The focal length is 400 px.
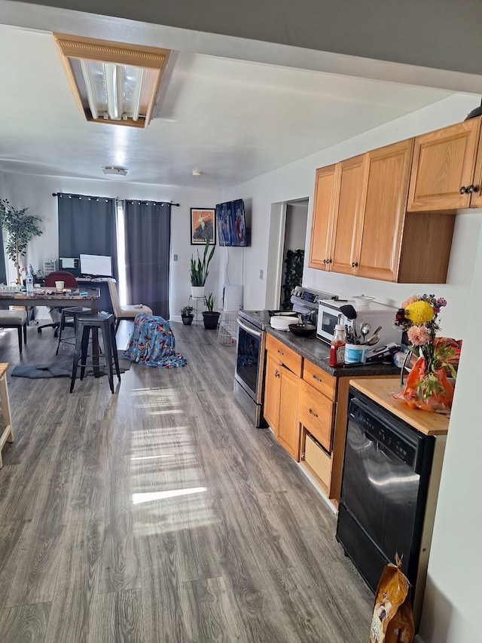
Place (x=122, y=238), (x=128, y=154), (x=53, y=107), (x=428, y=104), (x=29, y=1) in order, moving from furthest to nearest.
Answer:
(x=122, y=238), (x=128, y=154), (x=53, y=107), (x=428, y=104), (x=29, y=1)

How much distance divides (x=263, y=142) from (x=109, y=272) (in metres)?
4.43

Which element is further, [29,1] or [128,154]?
[128,154]

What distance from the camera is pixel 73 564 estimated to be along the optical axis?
74.4 inches

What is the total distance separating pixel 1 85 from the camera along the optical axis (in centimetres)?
248

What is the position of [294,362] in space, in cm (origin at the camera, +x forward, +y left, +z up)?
(272, -36, -28)

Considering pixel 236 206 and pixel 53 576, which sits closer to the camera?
pixel 53 576

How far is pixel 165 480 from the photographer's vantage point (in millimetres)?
2568

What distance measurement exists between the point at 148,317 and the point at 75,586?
3644 millimetres

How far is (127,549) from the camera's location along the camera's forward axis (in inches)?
78.7

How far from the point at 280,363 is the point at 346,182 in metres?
1.35

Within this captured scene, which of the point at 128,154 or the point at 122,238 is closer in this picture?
the point at 128,154

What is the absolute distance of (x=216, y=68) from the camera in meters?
2.05

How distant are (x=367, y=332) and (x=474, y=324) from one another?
105 centimetres

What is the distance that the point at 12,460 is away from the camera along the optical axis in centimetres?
272

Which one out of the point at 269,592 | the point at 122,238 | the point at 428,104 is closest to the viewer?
the point at 269,592

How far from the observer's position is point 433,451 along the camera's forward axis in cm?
148

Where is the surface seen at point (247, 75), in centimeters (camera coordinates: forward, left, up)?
(213, -3, 130)

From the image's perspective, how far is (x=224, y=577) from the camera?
185 cm

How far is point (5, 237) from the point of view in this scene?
252 inches

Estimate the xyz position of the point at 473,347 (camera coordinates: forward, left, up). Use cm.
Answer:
(135, -78, -9)

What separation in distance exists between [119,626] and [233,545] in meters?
0.63

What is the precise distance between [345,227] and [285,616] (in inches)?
89.1
